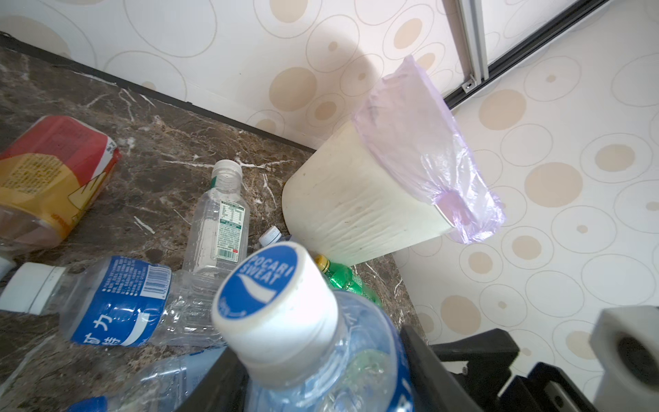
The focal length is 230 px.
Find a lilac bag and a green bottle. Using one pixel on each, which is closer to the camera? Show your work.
Lilac bag: at (403, 121), depth: about 27.6 cm
Green bottle: at (339, 276), depth: about 40.7 cm
Depths: 27.6 < 40.7
Closer to the camera: lilac bag
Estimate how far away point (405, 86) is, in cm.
28.4
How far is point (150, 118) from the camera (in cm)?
32.1
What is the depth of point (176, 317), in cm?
20.0
